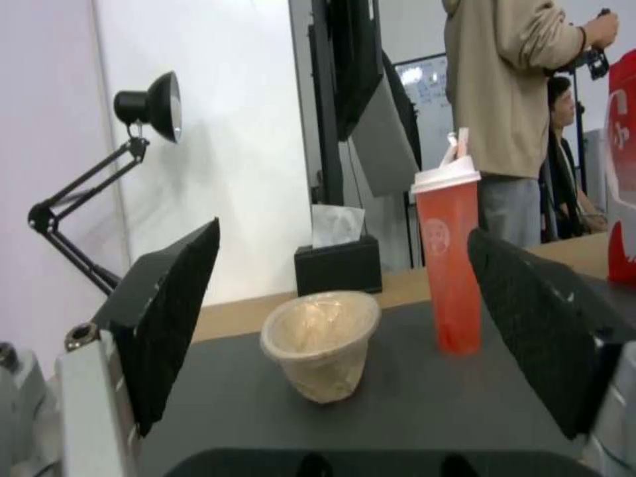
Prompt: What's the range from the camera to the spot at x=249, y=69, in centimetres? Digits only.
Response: 88.5

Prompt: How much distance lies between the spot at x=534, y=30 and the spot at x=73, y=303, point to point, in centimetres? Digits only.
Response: 156.7

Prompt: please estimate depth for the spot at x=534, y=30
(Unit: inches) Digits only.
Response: 41.9

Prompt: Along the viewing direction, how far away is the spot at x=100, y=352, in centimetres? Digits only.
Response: 6.9

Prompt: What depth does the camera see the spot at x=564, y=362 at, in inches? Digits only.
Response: 3.2

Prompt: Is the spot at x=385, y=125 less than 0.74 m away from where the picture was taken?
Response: No

